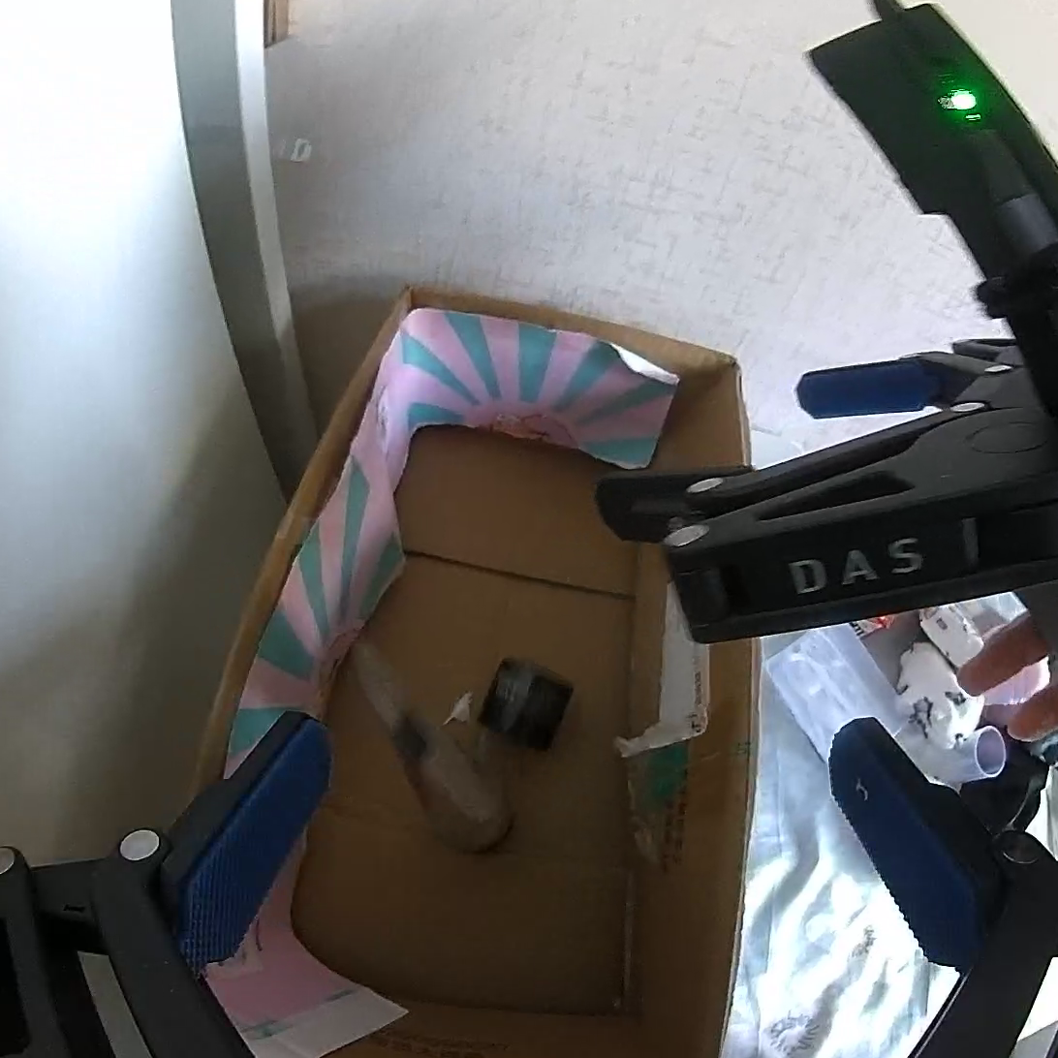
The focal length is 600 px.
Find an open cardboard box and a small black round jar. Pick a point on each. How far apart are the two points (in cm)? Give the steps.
Open cardboard box: pixel (724, 732), depth ≈ 19.8 cm
Small black round jar: pixel (529, 704), depth ≈ 25.7 cm
Offset across the image ≈ 7.2 cm
Depth offset = 25.7 - 19.8 = 5.9 cm
Distance = √(offset across the image² + depth offset²) = √(7.2² + 5.9²) = 9.3 cm
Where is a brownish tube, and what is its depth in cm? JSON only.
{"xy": [437, 758], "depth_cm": 24.7}
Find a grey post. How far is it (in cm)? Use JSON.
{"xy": [233, 249], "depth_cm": 19.5}
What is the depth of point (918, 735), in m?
0.293
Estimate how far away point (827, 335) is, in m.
0.247
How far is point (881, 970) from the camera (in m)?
0.236
